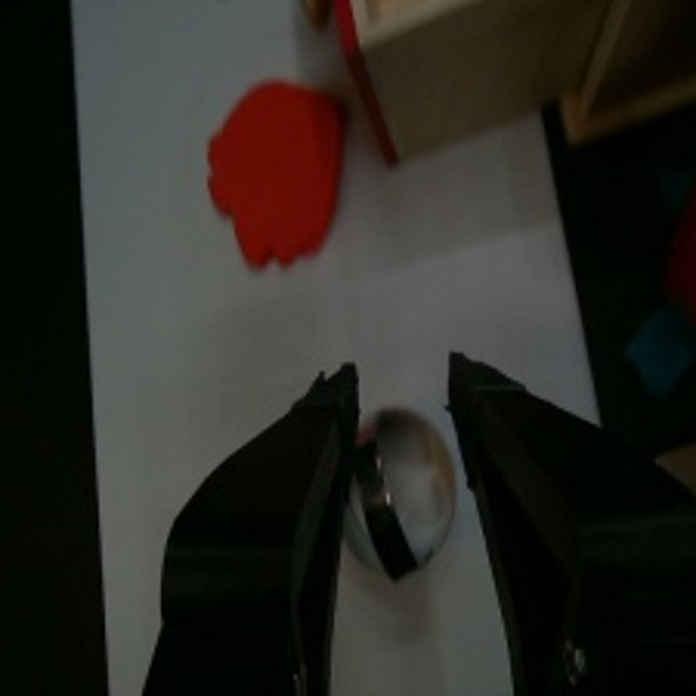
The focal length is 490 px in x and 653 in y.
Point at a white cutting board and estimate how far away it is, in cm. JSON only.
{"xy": [168, 394], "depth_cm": 26.1}
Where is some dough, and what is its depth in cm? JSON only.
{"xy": [286, 168], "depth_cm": 26.2}
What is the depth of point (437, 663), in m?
0.225
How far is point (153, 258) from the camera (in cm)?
27.4
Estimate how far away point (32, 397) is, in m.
0.280
